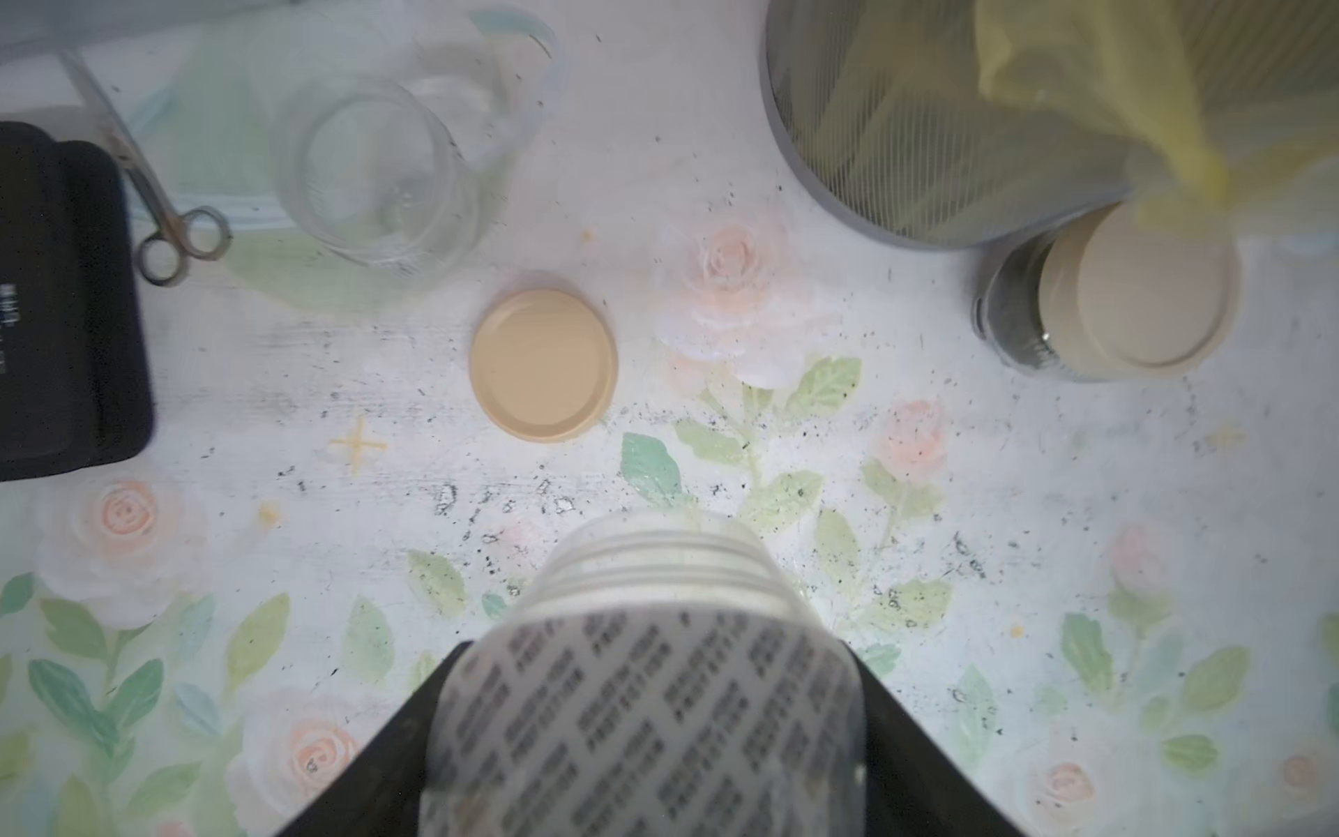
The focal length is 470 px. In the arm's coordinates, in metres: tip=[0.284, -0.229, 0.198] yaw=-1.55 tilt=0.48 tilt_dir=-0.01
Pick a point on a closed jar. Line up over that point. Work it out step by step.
Closed jar: pixel (1130, 297)
Spot straight below the gripper: (651, 498)
Gap right in the image: about 0.223 m
Gap up in the image: about 0.096 m
Image right, in the arm's axes = (cos(yaw), sin(yaw)) = (cos(-1.55), sin(-1.55)) = (0.021, -1.000)
Image up, in the arm's axes = (-sin(yaw), cos(yaw)) = (1.000, 0.021)
Move = gap right * image right + gap up * image up = 0.223 * (0.021, -1.000) + 0.096 * (1.000, 0.021) = (0.101, -0.221) m
Target = tip + move = (0.284, -0.229) + (0.101, -0.221) = (0.385, -0.450) m
Length of the move = sqrt(0.101^2 + (-0.221)^2) = 0.243 m
Lined up already (within 0.02 m)? 0.243 >= 0.02, so no
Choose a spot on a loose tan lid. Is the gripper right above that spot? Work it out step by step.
Loose tan lid: pixel (542, 367)
Spot straight below the gripper: (651, 498)
Gap right in the image: about -0.061 m
Gap up in the image: about 0.072 m
Image right, in the arm's axes = (cos(yaw), sin(yaw)) = (cos(-1.55), sin(-1.55)) = (0.021, -1.000)
Image up, in the arm's axes = (-sin(yaw), cos(yaw)) = (1.000, 0.021)
Move = gap right * image right + gap up * image up = -0.061 * (0.021, -1.000) + 0.072 * (1.000, 0.021) = (0.071, 0.063) m
Target = tip + move = (0.284, -0.229) + (0.071, 0.063) = (0.355, -0.166) m
Length of the move = sqrt(0.071^2 + 0.063^2) = 0.095 m
Lined up (within 0.02 m)? 0.095 >= 0.02, so no
